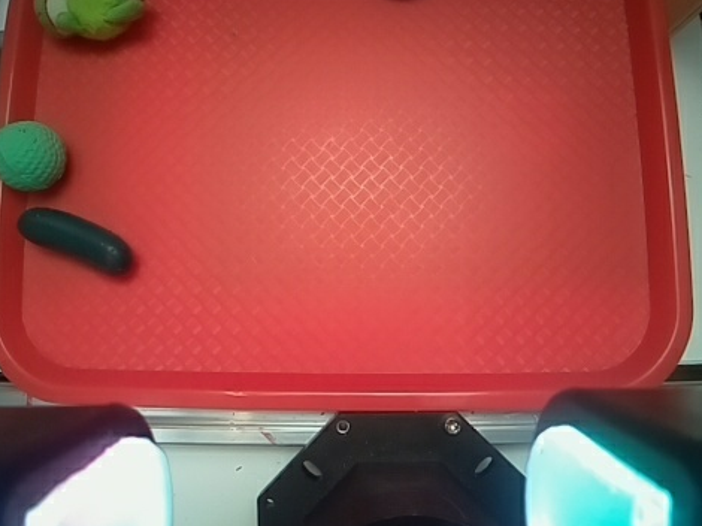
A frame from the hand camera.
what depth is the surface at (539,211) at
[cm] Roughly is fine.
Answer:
30 cm
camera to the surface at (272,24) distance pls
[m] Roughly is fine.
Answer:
0.30 m
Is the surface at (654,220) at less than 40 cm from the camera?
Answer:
Yes
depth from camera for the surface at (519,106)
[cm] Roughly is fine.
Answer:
30 cm
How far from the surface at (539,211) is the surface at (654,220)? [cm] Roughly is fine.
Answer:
7 cm
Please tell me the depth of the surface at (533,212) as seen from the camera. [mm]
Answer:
297 mm
